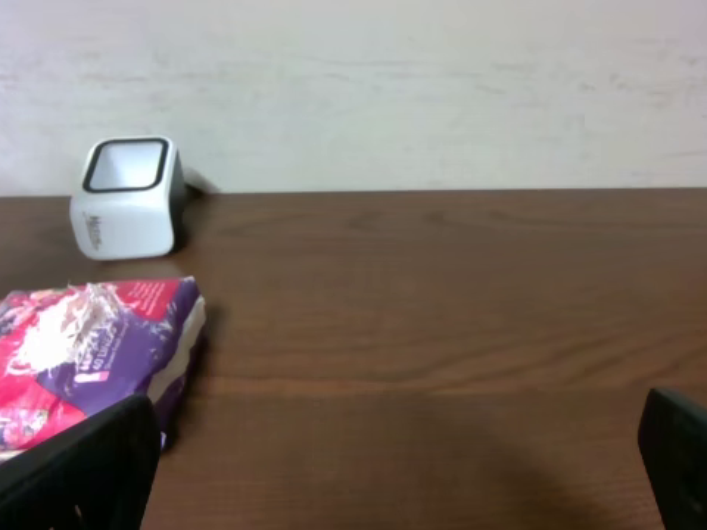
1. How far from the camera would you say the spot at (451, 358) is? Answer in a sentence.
Along the camera's viewing axis, the spot at (451, 358) is 34.0 centimetres out.
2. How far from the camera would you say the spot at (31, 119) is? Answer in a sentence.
Along the camera's viewing axis, the spot at (31, 119) is 57.1 centimetres out.
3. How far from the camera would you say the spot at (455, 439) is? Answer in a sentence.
Along the camera's viewing axis, the spot at (455, 439) is 28.1 centimetres out.
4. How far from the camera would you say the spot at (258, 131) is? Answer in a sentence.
Along the camera's viewing axis, the spot at (258, 131) is 57.0 centimetres out.
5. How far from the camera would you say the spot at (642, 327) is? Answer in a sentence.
Along the camera's viewing axis, the spot at (642, 327) is 35.6 centimetres out.
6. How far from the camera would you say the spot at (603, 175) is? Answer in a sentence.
Along the camera's viewing axis, the spot at (603, 175) is 58.3 centimetres out.
